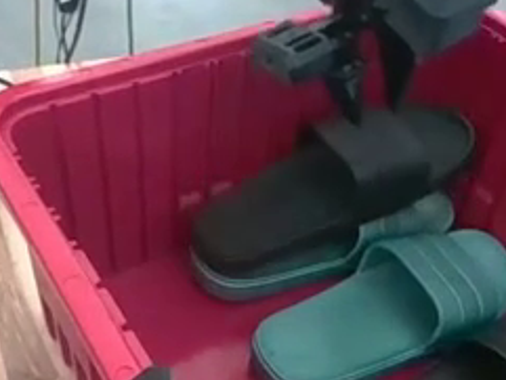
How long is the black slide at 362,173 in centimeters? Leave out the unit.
25.9
